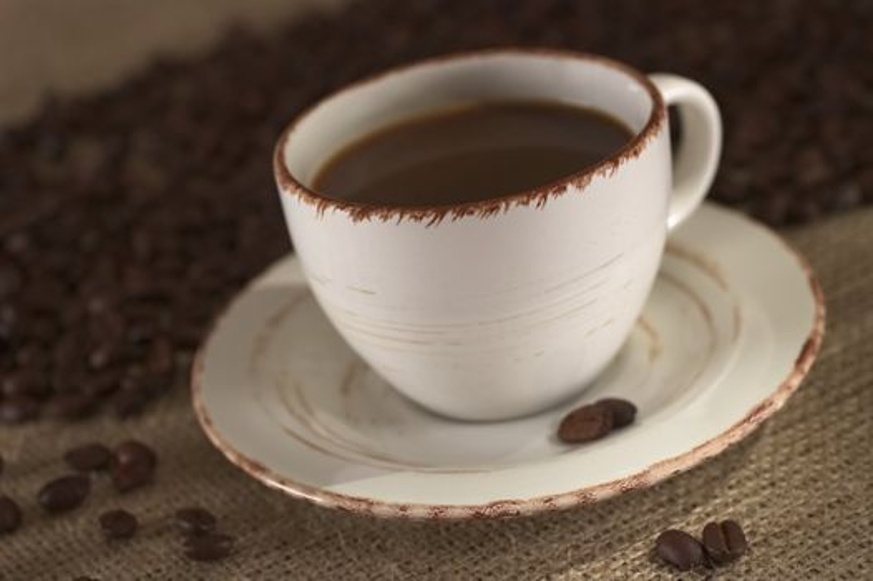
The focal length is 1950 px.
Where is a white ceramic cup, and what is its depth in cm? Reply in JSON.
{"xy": [500, 253], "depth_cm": 40.8}
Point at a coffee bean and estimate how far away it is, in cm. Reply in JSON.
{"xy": [586, 424], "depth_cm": 42.6}
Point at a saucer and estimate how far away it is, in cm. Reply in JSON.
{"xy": [507, 468], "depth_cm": 41.2}
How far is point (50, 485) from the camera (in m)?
0.462
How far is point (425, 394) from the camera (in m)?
0.444
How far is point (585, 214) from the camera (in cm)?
41.0
